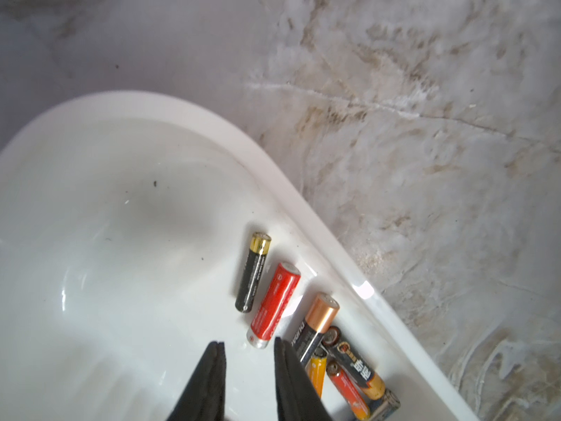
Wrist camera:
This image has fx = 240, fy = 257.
Query: The red battery sideways from the fingers: how far in centimetres?
Result: 1.3 cm to the right
Query: How much more forward travel do the fingers need to be level with the red battery in centimetres?
Result: approx. 3.8 cm
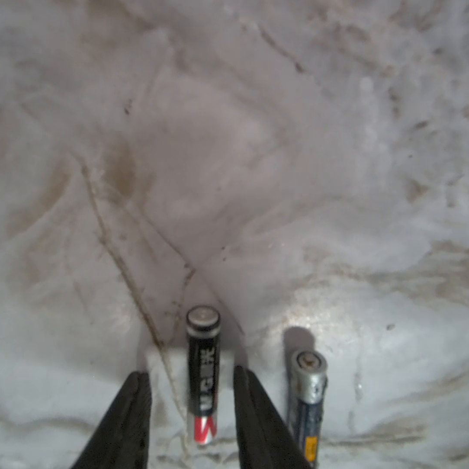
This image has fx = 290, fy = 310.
Query: The black-and-red battery at [200, 368] sideways from the fingers: how far in centimetres?
Result: 0.2 cm to the right
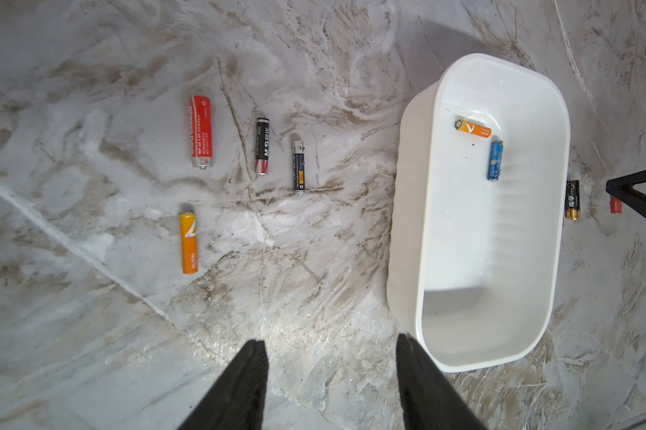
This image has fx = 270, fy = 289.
Query: The blue battery sideways from the fingers: how far in centimetres?
Result: 18.0 cm to the right
